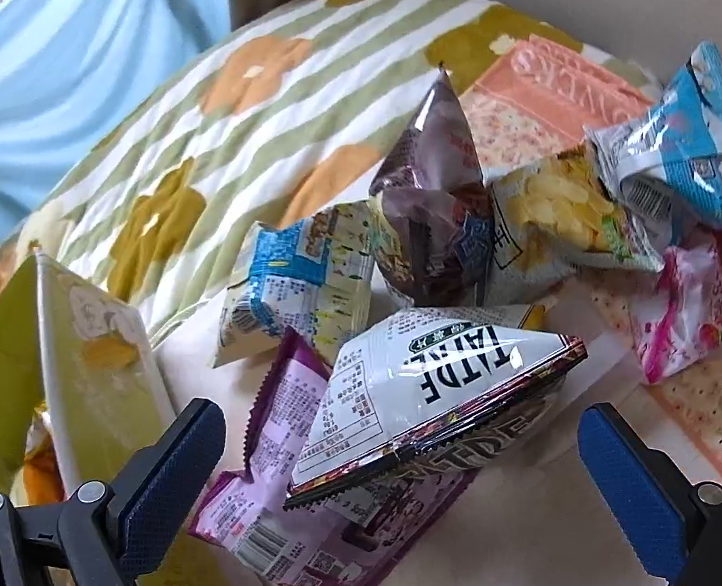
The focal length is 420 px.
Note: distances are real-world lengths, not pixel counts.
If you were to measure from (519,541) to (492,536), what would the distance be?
0.054 feet

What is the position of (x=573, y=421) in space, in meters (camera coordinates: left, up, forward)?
(-0.124, -0.077, 0.217)

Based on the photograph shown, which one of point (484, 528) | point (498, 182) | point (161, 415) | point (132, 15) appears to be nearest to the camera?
point (484, 528)

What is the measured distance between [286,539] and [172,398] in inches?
7.92

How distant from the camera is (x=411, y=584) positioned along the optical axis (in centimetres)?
20.1

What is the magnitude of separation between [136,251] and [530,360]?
0.82 m

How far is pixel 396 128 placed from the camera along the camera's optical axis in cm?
66.3

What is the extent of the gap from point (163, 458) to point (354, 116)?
28.81 inches

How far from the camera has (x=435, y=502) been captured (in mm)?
211

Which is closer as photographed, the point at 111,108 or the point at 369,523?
the point at 369,523

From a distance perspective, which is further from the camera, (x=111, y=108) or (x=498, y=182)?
(x=111, y=108)

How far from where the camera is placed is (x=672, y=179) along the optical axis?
17.9 cm

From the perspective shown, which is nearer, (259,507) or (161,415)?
(259,507)

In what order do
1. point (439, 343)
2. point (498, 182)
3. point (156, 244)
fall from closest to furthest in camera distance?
point (439, 343) < point (498, 182) < point (156, 244)

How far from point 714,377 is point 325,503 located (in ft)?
0.82

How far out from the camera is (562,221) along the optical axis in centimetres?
21.8

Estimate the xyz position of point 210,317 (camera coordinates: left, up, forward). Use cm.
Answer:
(13.8, -2.2, 36.6)

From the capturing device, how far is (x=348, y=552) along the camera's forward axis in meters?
0.19

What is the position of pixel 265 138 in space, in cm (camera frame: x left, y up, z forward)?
(19.5, 30.3, 77.9)

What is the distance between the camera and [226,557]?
237 millimetres

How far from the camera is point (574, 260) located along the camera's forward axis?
0.749 ft

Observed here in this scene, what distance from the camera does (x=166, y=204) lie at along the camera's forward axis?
31.38 inches

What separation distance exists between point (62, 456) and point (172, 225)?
640mm
